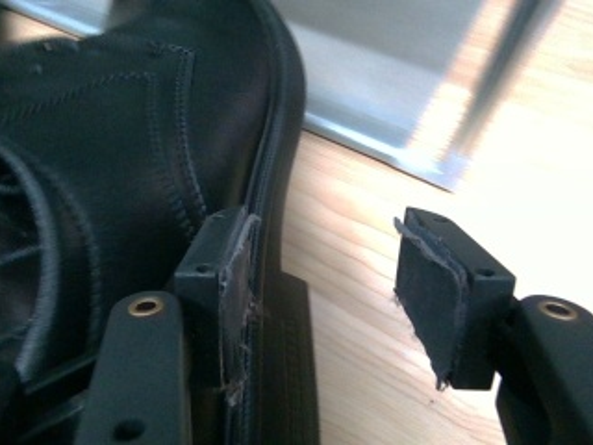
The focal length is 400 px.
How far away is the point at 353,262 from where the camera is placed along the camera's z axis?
19.6 cm

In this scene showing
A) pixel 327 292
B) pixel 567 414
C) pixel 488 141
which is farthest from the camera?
pixel 488 141

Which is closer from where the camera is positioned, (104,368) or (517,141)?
(104,368)

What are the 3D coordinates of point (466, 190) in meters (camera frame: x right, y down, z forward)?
(0.091, -0.017, 0.218)

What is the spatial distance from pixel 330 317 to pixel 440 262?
0.346 ft

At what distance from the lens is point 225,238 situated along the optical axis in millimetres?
85

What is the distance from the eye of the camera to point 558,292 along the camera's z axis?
0.625 ft

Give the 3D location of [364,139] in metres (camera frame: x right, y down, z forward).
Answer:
(0.038, -0.046, 0.227)

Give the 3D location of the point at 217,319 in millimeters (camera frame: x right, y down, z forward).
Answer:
(-14, 18, 72)

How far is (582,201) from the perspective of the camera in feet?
0.708

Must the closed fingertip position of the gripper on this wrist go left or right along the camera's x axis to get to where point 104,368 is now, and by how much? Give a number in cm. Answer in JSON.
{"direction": "left", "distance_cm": 3.2}

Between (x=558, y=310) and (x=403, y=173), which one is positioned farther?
(x=403, y=173)

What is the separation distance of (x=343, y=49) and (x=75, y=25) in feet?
0.608

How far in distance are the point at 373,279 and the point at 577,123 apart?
0.164 m

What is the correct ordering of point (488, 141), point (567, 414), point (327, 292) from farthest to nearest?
point (488, 141) → point (327, 292) → point (567, 414)

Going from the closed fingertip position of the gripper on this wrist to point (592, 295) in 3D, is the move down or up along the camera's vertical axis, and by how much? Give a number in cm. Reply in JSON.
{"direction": "down", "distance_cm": 2.8}

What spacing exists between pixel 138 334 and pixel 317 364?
12.4 cm

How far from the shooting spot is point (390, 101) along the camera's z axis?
0.247 m

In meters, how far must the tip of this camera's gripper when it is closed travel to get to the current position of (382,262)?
0.092

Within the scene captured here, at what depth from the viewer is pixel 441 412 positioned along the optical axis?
0.165 metres

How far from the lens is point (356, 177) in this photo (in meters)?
0.221

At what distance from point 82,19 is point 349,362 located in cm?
28.3

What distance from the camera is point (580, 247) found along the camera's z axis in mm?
202

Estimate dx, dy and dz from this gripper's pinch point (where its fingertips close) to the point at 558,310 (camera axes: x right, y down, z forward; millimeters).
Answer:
(40, 9, -42)

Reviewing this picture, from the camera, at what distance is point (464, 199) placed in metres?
0.216

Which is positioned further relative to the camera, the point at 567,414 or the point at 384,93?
the point at 384,93

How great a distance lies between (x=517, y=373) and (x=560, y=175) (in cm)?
19.6
